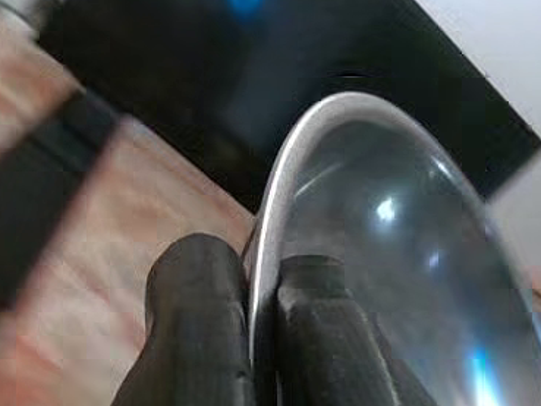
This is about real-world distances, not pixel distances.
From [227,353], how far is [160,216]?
2.018 feet

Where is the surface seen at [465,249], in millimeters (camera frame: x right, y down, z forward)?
(70, 17, 221)

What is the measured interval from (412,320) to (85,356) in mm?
210

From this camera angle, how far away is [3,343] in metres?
0.297

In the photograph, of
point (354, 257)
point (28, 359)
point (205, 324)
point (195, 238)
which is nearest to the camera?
point (205, 324)

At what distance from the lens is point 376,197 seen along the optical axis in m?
0.194

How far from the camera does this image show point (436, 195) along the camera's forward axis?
0.685 feet

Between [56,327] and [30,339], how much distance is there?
0.027m

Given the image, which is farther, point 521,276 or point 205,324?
point 521,276

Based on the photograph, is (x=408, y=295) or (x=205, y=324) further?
(x=408, y=295)

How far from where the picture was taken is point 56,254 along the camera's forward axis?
1.366ft

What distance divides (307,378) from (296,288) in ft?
0.070

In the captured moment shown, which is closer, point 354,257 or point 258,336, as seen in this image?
point 258,336

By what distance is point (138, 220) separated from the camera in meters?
0.605

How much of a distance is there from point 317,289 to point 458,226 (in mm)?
146

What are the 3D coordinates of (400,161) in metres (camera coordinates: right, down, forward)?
(0.041, -0.013, 0.193)

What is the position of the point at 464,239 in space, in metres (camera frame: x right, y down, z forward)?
(0.069, 0.013, 0.220)

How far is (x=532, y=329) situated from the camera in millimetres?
228

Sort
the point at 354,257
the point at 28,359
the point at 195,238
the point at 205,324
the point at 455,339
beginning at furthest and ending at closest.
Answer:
the point at 28,359 > the point at 455,339 > the point at 354,257 > the point at 195,238 > the point at 205,324

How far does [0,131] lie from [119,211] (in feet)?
0.440

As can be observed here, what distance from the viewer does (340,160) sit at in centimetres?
17.1

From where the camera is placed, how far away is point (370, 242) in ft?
0.643

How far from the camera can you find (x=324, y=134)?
0.464 feet
